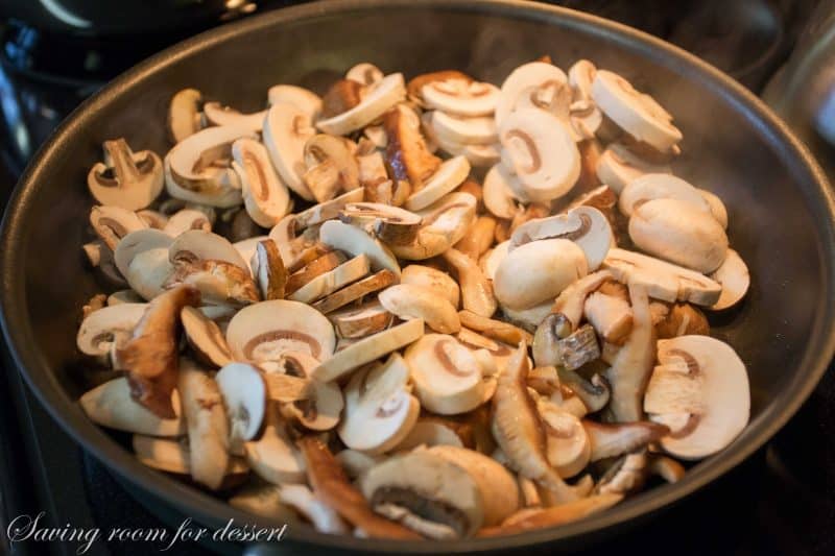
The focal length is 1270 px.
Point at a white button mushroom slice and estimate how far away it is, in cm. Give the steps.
Position in the image: (204, 425)
Edge pixels: (190, 361), (215, 489)
Size in the image = √((215 - 190)² + (489 - 361)²) = 130 px
Physical size ≈ 4.5 cm
Distance from the camera = focal length × physical size / size in the image = 1270 × 4.5 / 130 = 44.0 cm
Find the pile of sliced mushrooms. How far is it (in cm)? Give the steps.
Position in the image: (416, 303)
Edge pixels: (93, 297), (735, 303)
Size in the image = √((735 - 93)² + (303 - 297)²) = 642 px
Physical size ≈ 24.6 cm
Distance from the camera = focal length × physical size / size in the image = 1270 × 24.6 / 642 = 48.7 cm
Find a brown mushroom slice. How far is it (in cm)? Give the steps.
Position in the image: (154, 352)
Edge pixels: (143, 405), (169, 290)
Size in the image = √((169 - 143)² + (405 - 290)²) = 118 px
Physical size ≈ 4.1 cm
Distance from the camera = focal length × physical size / size in the image = 1270 × 4.1 / 118 = 44.1 cm
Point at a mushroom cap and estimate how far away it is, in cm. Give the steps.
Position in the image: (698, 395)
Edge pixels: (694, 336), (701, 457)
Size in the image = √((701 - 694)² + (457 - 336)²) = 121 px
Physical size ≈ 4.4 cm
Distance from the camera = focal length × physical size / size in the image = 1270 × 4.4 / 121 = 46.2 cm
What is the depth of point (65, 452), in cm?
47.3
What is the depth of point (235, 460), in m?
0.437
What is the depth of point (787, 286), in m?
0.507
